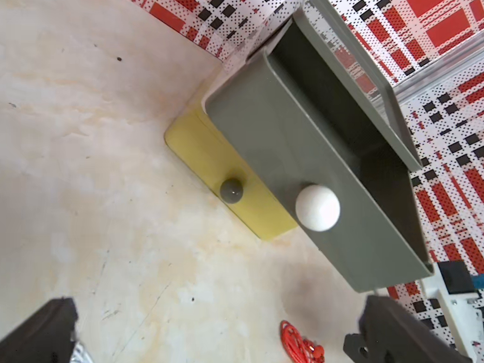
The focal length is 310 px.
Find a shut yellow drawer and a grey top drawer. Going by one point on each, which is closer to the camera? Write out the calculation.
Shut yellow drawer: at (212, 160), depth ≈ 38.2 cm
Grey top drawer: at (298, 150), depth ≈ 20.8 cm
Comparison: 20.8 < 38.2
Answer: grey top drawer
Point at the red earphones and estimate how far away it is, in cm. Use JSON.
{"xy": [303, 347], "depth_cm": 37.6}
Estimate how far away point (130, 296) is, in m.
0.272
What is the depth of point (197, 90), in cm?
49.7
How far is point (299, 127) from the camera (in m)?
0.201
